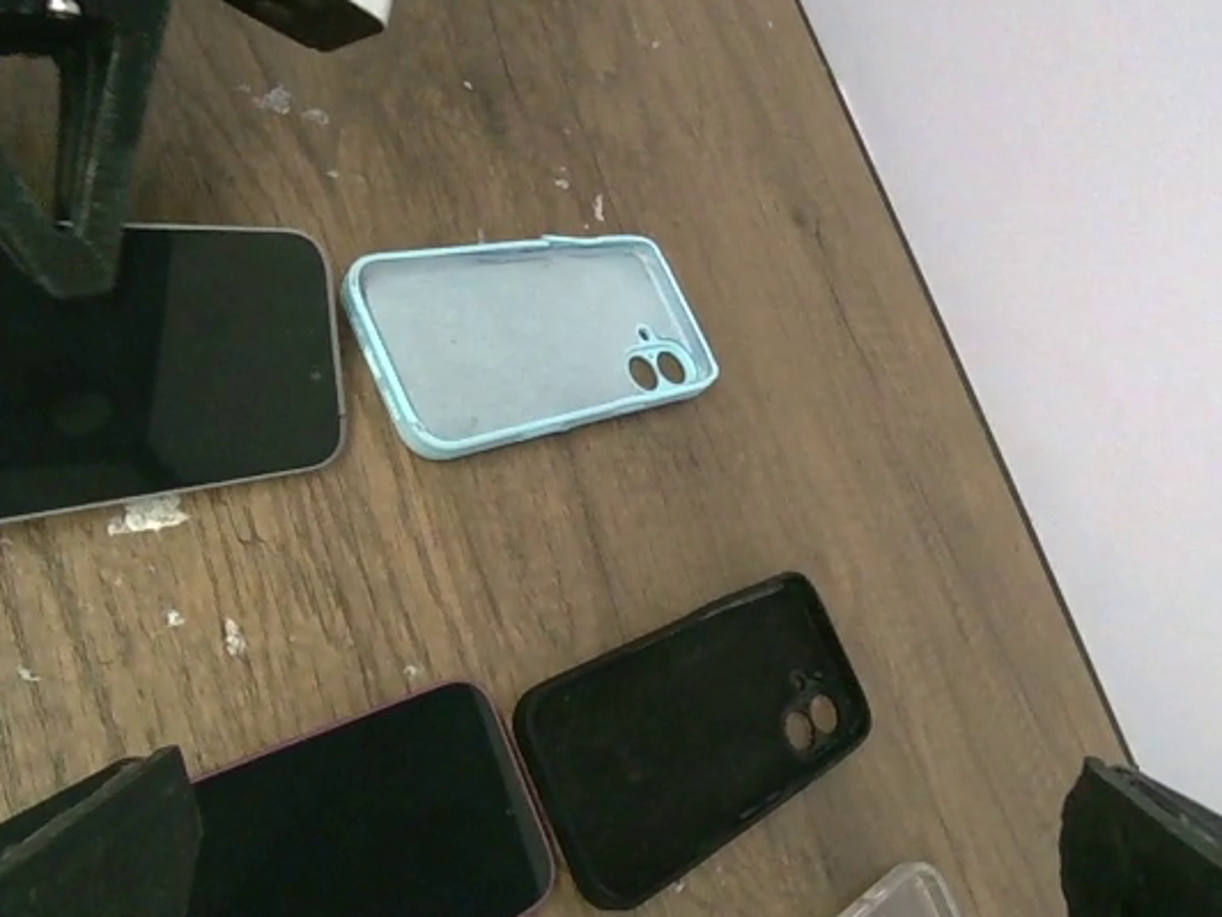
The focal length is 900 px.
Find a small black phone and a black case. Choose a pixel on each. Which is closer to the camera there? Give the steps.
Small black phone: at (370, 846), depth ≈ 24.2 cm
Black case: at (658, 750), depth ≈ 31.0 cm
Compare the depths: 24.2 < 31.0
Closer: small black phone
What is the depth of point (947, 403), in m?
0.515
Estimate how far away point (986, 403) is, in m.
0.570
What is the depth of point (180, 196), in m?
0.286
